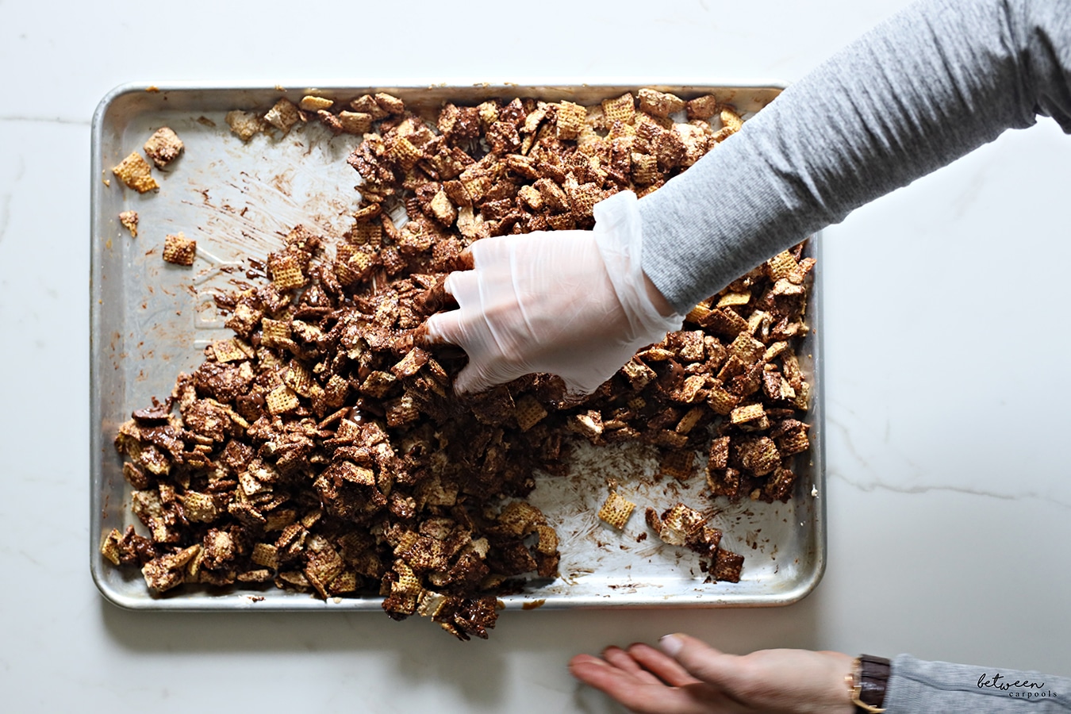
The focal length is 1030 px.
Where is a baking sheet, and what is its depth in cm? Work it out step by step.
Location: (326, 195)
Endpoints: (95, 200), (819, 575)
Size in pixels = √((819 − 95)² + (575 − 200)²) = 815 px
Real size ≈ 52.9 cm
Depth = focal length × real size ÷ size in pixels = 1030 × 52.9 ÷ 815 = 66.9 cm
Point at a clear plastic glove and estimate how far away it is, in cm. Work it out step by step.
Location: (556, 303)
Endpoints: (431, 342), (644, 275)
Size in pixels = √((644 − 431)² + (342 − 275)²) = 223 px
Real size ≈ 12.0 cm
Depth = focal length × real size ÷ size in pixels = 1030 × 12.0 ÷ 223 = 55.4 cm
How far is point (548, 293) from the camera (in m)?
0.552
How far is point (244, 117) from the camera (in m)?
0.667
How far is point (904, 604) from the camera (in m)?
0.687
